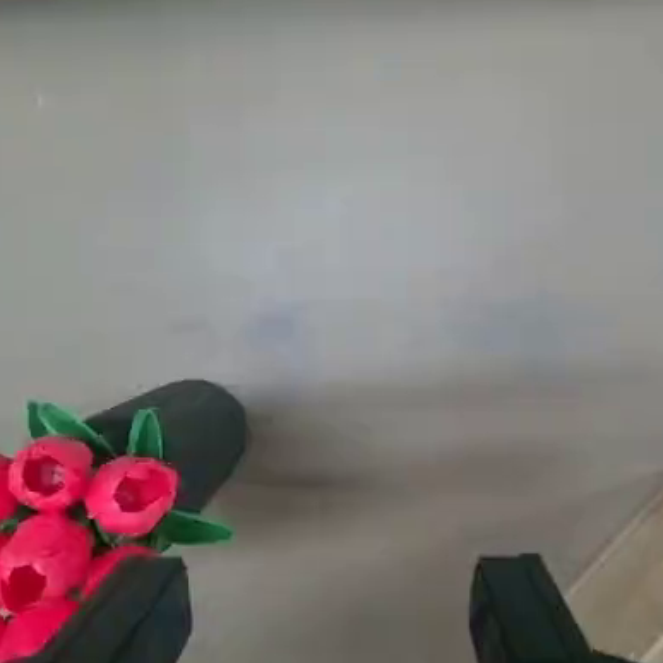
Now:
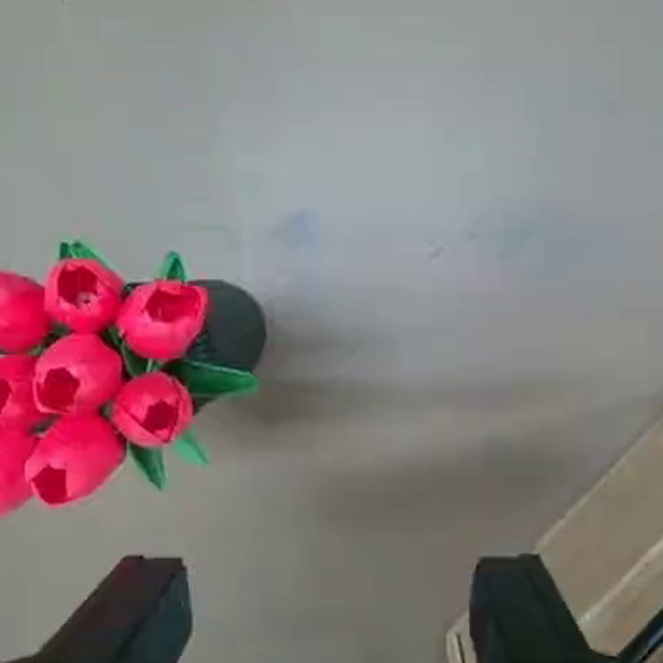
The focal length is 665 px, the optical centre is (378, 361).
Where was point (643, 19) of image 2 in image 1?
[616, 112]
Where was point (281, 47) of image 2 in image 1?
[257, 144]
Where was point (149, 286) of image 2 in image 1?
[118, 470]
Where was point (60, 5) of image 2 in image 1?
[34, 107]
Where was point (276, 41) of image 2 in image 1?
[252, 139]
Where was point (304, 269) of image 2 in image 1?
[284, 364]
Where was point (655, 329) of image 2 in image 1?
[639, 416]
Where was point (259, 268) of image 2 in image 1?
[239, 363]
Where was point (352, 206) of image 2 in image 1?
[331, 300]
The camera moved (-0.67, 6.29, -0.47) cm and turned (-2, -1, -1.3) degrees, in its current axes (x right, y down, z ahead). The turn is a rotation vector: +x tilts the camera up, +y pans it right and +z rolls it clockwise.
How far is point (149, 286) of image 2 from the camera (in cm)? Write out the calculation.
In image 1: (118, 470)
Lens distortion: small
With the camera's turn undone = (118, 470) rotated by (2, 1, 1.3) degrees = (130, 440)
Parallax in y = 440 − 286 = 154 px
Pixels from centre = 440 − 361 = 79 px
Depth = (focal length × move down − pixels from centre × move ahead) / parallax = (665 × 6.29 − 79 × (-0.47)) / 154 = (4182.85 − (-37.13)) / 154 = 4219.98 / 154 = 27.4 cm
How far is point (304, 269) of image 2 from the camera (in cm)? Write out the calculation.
In image 1: (284, 364)
Lens distortion: small
With the camera's turn undone = (284, 364) rotated by (2, 1, 1.3) degrees = (296, 339)
Parallax in y = 339 − 269 = 70 px
Pixels from centre = 339 − 361 = -22 px
Depth = (focal length × move down − pixels from centre × move ahead) / parallax = (665 × 6.29 − (-22) × (-0.47)) / 70 = (4182.85 − 10.34) / 70 = 4172.51 / 70 = 59.6 cm
